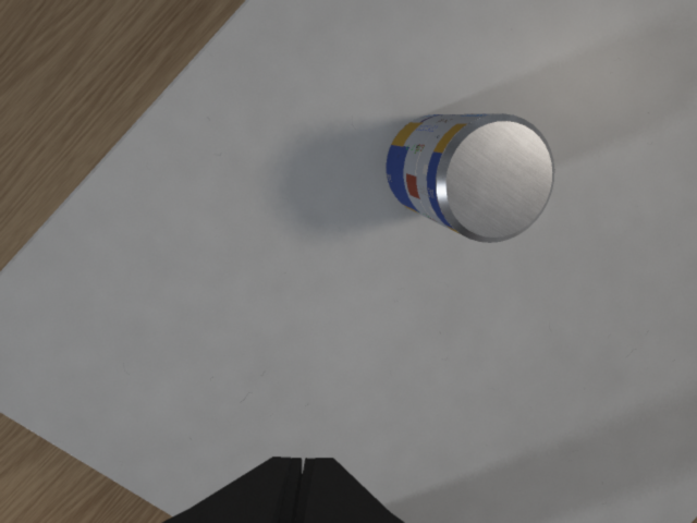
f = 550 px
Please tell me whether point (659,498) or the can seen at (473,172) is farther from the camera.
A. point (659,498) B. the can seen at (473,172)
A
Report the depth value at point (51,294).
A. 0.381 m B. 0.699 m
A
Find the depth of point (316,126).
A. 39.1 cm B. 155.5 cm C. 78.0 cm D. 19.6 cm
A
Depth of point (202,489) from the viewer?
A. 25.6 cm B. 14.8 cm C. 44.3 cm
C
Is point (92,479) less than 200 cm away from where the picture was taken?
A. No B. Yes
B
